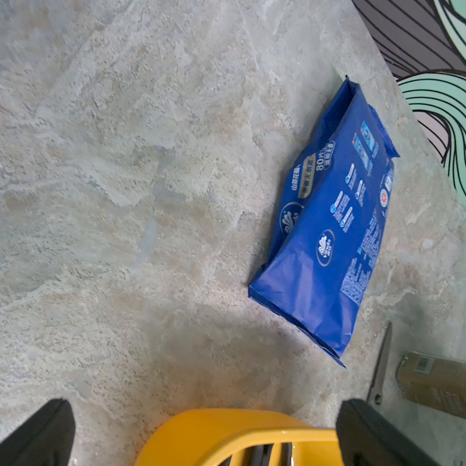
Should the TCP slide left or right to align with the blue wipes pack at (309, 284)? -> Right.
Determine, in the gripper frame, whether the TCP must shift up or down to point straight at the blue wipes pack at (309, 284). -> Down.
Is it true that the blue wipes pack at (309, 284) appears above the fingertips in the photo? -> Yes.
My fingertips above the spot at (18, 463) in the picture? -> Yes.
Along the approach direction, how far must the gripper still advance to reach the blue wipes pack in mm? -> Approx. 125 millimetres.
